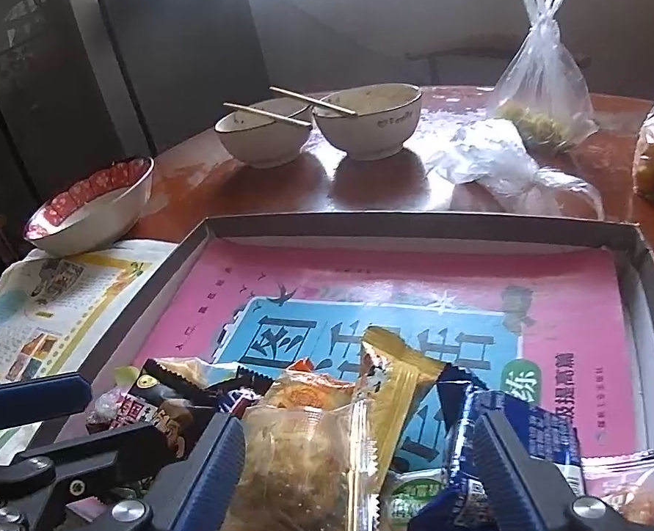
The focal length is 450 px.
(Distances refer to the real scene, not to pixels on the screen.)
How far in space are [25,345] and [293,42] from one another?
121.2cm

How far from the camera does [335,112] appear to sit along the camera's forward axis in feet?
1.412

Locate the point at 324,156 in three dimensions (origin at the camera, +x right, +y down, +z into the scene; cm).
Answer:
(-0.4, -12.3, 49.8)

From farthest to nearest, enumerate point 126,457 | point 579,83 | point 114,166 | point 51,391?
1. point 114,166
2. point 579,83
3. point 51,391
4. point 126,457

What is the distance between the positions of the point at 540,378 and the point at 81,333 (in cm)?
33.0

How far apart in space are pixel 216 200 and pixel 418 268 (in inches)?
10.52

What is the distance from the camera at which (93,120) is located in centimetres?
85.1

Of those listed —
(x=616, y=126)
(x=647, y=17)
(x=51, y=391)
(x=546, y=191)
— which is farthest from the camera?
(x=647, y=17)

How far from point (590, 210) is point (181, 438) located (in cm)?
27.2

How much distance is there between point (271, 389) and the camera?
19.7 centimetres

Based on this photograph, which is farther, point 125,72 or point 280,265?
point 125,72

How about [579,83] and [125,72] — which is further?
[125,72]

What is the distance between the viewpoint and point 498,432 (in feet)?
0.321

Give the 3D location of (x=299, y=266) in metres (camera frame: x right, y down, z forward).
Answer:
(-0.019, 0.001, 0.310)

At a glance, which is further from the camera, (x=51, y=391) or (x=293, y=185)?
(x=293, y=185)

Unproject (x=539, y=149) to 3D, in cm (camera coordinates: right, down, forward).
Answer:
(21.0, -12.0, 40.5)

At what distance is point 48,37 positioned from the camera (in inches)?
29.35

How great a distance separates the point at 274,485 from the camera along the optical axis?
127 mm

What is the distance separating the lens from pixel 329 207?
40.0cm

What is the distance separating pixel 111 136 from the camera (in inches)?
33.79

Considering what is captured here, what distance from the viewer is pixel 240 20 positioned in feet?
3.861

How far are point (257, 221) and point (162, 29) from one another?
0.861m

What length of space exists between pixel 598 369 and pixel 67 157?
1138 millimetres
